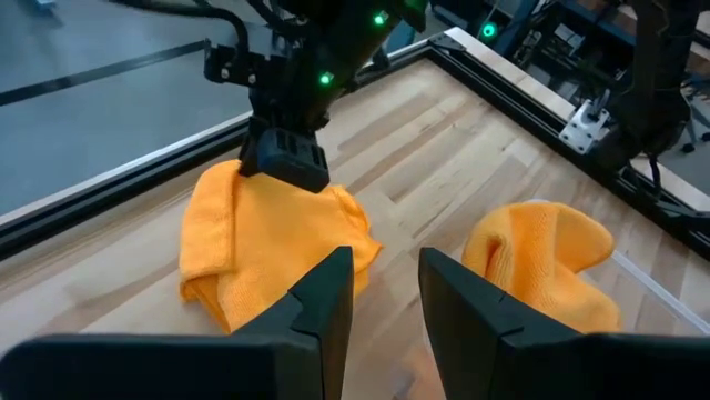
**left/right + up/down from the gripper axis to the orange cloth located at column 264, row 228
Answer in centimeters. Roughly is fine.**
left 10 and down 8

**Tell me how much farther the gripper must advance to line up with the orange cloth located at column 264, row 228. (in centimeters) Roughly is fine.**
21

